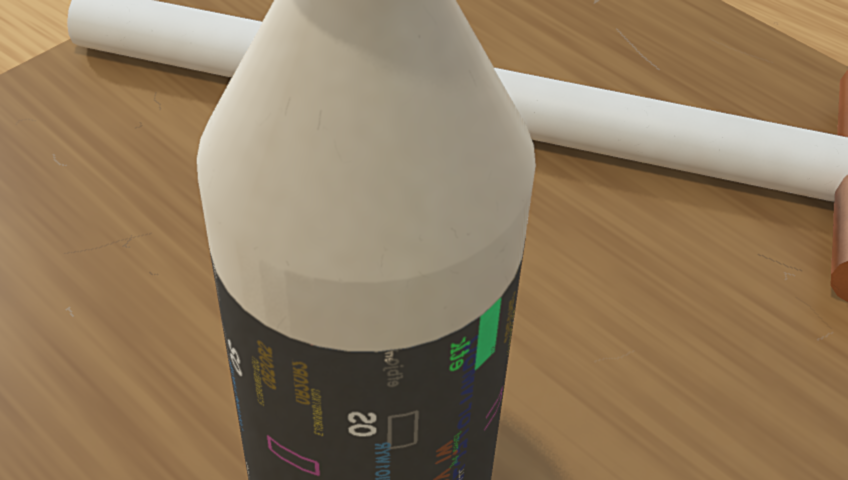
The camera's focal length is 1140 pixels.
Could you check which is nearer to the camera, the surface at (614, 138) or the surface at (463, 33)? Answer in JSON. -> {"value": "surface at (463, 33)"}
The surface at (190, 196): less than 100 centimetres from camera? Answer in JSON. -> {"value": true}
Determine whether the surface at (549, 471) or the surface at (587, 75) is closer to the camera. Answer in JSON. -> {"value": "surface at (549, 471)"}
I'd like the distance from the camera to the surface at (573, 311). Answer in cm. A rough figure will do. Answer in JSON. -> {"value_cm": 40}
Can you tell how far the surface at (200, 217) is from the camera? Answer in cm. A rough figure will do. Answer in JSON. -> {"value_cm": 43}
